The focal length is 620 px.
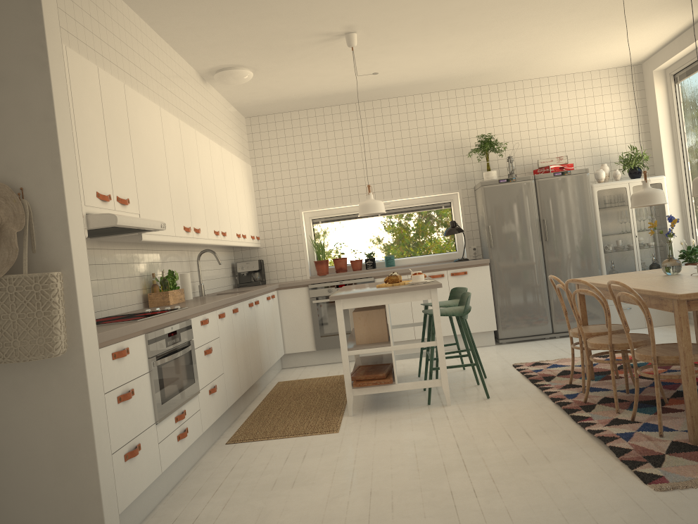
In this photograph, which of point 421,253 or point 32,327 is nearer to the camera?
point 32,327

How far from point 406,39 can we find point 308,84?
133 centimetres

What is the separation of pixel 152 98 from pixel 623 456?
3587 mm

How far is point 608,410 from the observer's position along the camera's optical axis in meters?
3.75

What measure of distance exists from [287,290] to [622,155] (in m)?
3.93

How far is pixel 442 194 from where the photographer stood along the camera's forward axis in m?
7.19

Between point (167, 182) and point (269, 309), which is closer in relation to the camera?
point (167, 182)

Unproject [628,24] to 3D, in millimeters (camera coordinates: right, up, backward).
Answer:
(2510, 2131, -5585)

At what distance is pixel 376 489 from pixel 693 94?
5525 millimetres

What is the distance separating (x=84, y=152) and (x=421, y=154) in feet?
15.2

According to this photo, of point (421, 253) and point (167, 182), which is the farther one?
point (421, 253)

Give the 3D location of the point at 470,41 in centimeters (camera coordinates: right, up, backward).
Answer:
(108, 196, -553)

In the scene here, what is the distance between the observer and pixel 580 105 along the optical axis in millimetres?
7086

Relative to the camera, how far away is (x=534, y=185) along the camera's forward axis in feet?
21.7

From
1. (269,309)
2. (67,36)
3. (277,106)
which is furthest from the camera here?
(277,106)

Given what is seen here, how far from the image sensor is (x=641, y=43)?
6.22m

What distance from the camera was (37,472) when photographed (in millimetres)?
2379

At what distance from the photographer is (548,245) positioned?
21.7 feet

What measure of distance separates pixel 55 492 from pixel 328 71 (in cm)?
454

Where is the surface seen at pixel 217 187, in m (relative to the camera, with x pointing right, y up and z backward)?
(-1.19, 0.68, -5.68)

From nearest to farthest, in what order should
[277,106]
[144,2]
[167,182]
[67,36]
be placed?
[67,36], [144,2], [167,182], [277,106]

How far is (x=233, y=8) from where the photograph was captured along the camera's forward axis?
4259 millimetres

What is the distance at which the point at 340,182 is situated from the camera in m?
7.27
